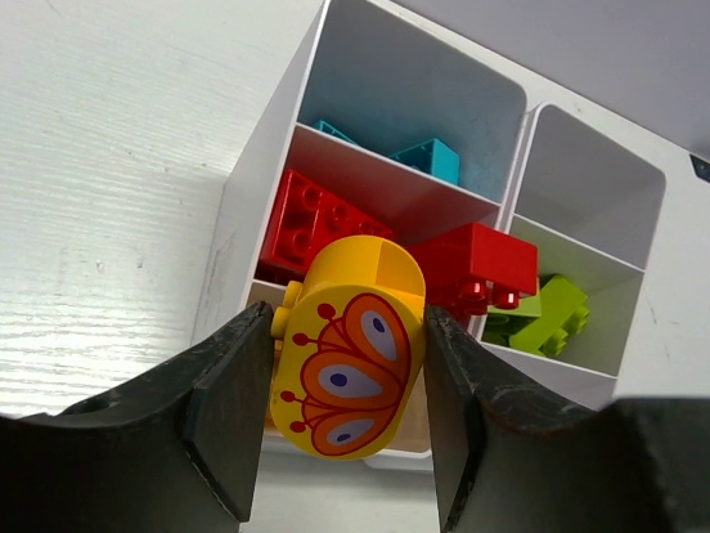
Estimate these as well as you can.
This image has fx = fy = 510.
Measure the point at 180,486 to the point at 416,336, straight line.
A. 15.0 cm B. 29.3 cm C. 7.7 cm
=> C
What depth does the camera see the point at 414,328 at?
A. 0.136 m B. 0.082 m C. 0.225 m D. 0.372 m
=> A
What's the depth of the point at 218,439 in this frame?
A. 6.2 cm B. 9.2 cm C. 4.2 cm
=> B
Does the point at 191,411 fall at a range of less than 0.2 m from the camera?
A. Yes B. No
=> A
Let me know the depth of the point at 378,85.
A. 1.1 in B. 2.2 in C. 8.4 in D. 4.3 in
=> C
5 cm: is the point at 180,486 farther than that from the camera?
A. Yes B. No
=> A
